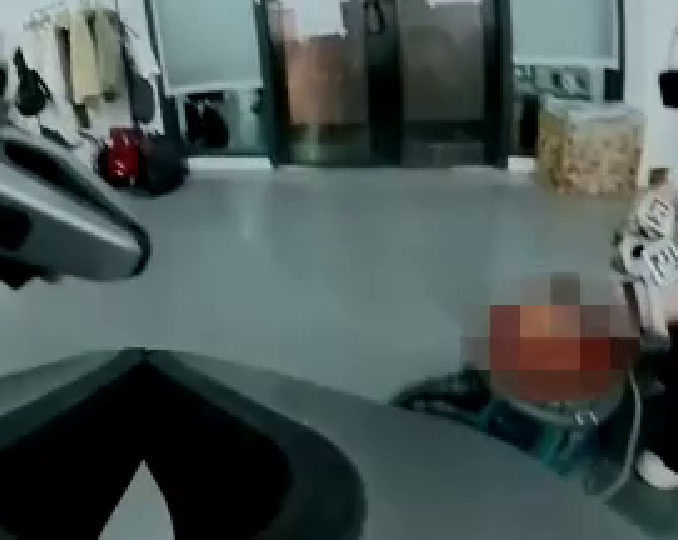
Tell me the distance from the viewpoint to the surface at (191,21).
2.41 meters
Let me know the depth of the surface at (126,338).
1.25 meters
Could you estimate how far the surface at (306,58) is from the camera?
2.60 meters
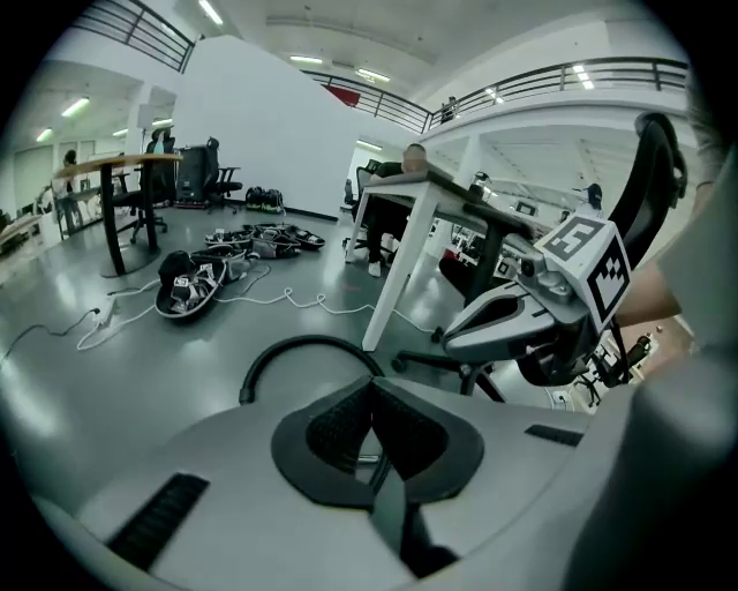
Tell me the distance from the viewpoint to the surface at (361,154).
4.72 meters
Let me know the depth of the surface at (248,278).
1.00 meters
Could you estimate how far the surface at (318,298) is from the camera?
1.06 meters
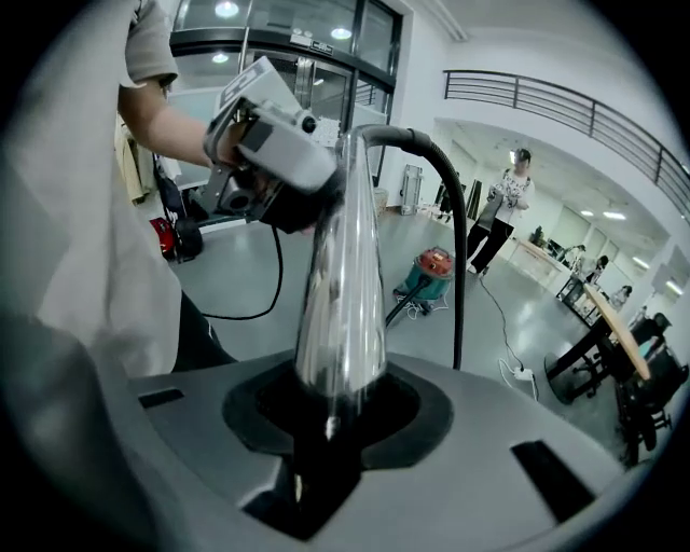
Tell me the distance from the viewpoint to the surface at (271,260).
1.62 meters
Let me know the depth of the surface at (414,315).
1.20 meters
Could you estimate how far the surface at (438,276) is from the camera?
1.07 meters
